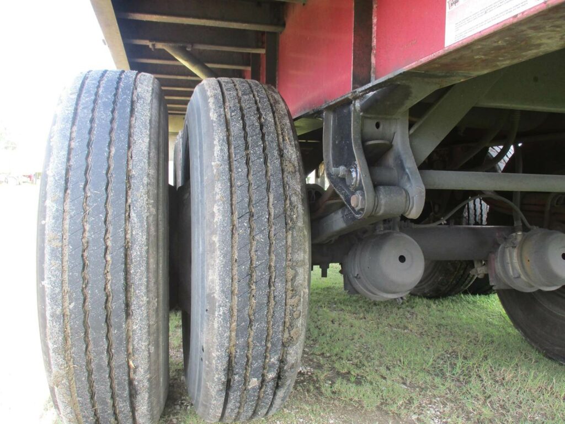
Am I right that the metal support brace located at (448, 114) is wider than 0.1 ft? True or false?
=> true
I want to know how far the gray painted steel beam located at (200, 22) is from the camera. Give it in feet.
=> 8.2 ft
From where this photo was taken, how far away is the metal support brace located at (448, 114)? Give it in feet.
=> 5.9 ft
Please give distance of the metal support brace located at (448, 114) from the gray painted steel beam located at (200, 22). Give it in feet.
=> 3.8 ft
